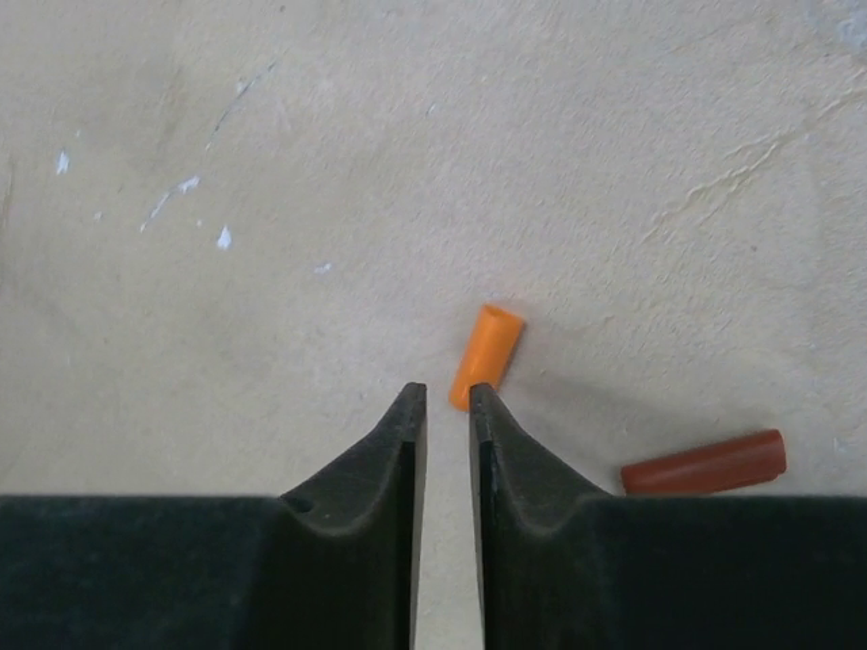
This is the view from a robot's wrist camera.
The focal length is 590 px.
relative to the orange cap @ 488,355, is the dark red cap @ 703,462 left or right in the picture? Right
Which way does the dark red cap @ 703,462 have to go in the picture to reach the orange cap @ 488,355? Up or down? Up
